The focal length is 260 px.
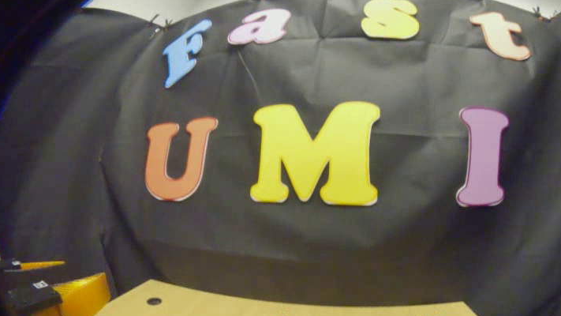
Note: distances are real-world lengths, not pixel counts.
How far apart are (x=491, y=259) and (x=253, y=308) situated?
28.66 inches

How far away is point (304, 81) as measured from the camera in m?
0.747

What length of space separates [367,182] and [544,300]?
76.8 cm

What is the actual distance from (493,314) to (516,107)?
75.0cm

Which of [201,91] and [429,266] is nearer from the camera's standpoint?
[429,266]

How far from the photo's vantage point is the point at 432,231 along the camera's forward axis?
0.538 metres

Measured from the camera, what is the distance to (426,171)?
56.8 cm

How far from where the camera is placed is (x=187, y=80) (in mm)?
912

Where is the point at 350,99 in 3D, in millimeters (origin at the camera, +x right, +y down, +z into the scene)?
(186, -195, 687)

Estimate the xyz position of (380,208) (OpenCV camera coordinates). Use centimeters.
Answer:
(25.4, 14.5, 59.4)

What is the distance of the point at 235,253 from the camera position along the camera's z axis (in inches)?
27.29

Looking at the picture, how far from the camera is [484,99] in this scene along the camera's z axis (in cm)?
54.1

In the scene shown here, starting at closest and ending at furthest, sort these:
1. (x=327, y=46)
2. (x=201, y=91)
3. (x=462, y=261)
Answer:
(x=462, y=261)
(x=327, y=46)
(x=201, y=91)

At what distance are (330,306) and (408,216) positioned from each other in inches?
15.02

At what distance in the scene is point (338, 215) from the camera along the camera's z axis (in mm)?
630

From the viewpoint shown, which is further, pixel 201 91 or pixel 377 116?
pixel 201 91

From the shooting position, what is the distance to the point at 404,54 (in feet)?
2.186

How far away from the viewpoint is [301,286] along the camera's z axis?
25.00 inches

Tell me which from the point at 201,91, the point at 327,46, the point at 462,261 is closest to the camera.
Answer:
the point at 462,261

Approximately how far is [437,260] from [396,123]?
1.462 feet

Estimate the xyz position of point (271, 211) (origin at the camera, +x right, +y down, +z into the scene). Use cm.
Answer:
(-2.6, 16.4, 68.7)

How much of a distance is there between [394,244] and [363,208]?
0.447 ft

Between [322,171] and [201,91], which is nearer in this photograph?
[322,171]
